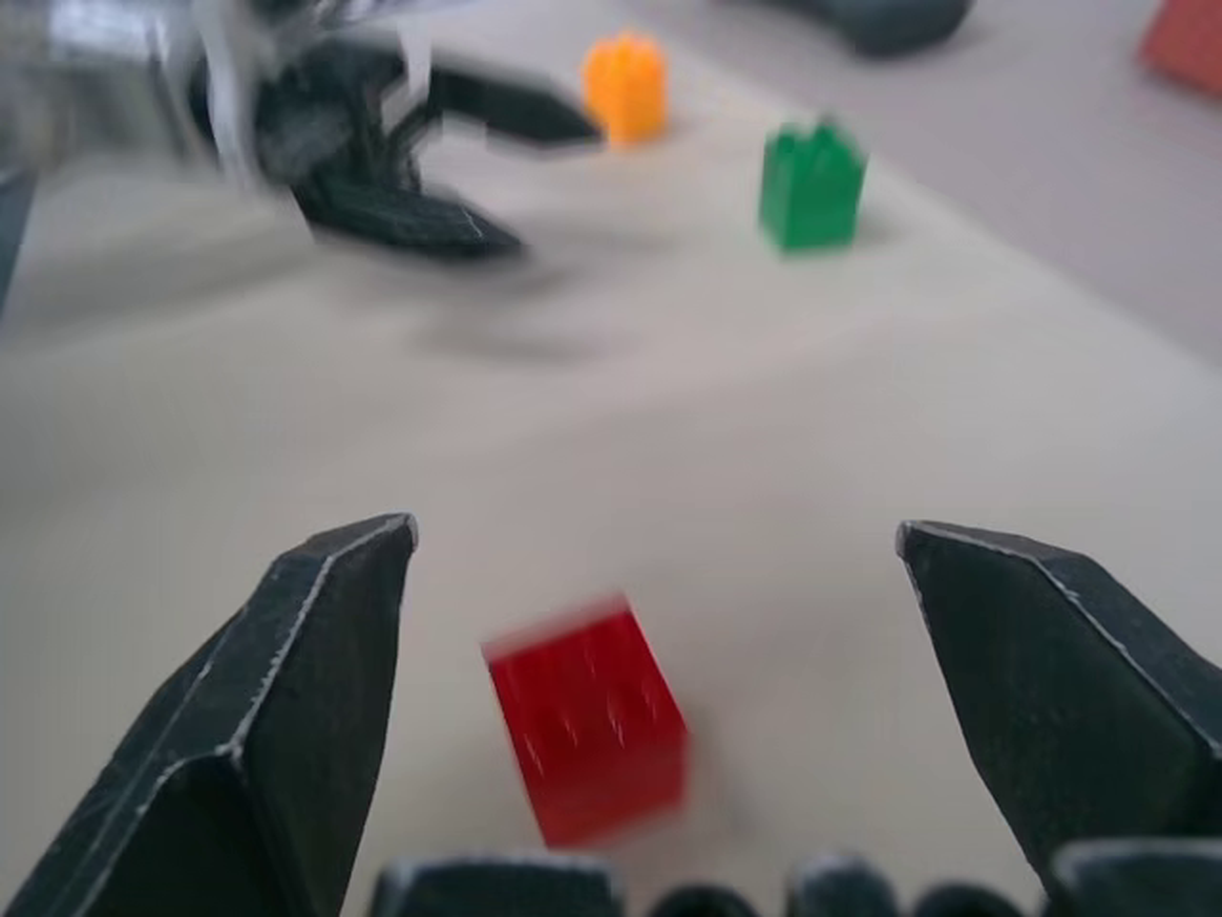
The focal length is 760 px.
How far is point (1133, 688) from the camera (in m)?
0.06
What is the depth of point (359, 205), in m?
0.27
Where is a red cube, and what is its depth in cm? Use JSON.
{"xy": [589, 742], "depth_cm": 13.7}
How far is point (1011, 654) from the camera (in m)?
0.08
